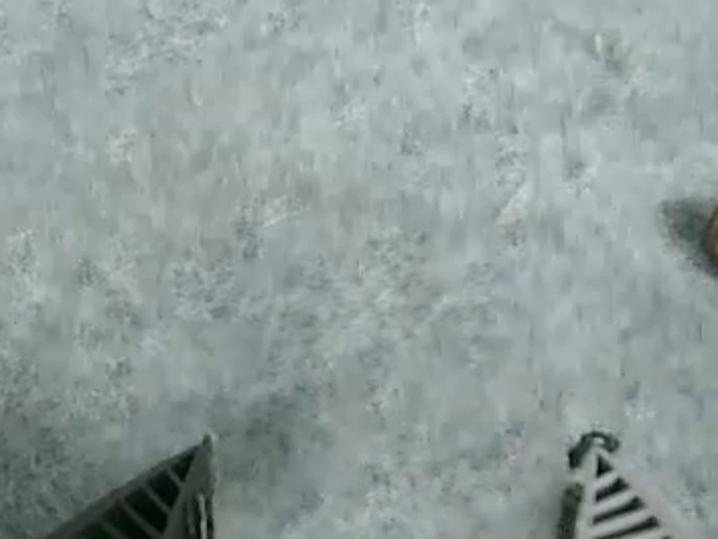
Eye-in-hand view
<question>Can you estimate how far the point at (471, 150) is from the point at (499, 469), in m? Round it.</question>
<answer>about 0.08 m</answer>
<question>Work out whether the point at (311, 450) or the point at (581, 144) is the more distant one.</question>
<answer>the point at (581, 144)</answer>
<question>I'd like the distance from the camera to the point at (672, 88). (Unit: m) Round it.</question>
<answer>about 0.24 m</answer>
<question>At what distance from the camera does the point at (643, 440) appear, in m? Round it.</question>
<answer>about 0.19 m</answer>
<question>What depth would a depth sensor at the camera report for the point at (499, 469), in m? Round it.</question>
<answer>about 0.19 m</answer>
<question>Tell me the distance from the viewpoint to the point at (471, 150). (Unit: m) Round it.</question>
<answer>about 0.23 m</answer>
